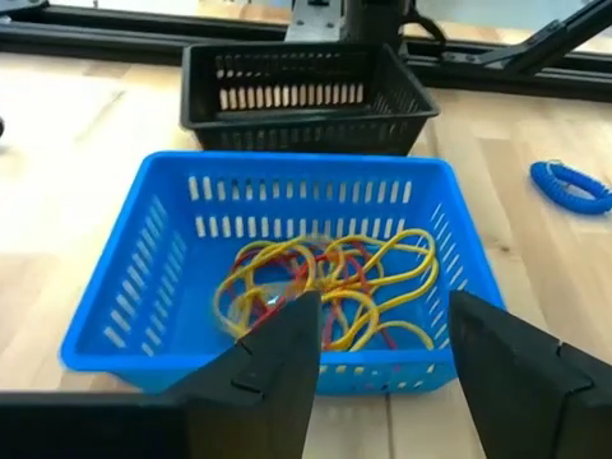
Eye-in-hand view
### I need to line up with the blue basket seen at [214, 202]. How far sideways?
Maybe 8cm to the left.

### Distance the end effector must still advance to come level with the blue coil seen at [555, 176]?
The blue coil seen at [555, 176] is 21cm ahead.

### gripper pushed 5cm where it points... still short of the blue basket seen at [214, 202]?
yes

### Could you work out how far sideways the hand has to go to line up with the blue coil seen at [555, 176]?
Probably 14cm to the right.

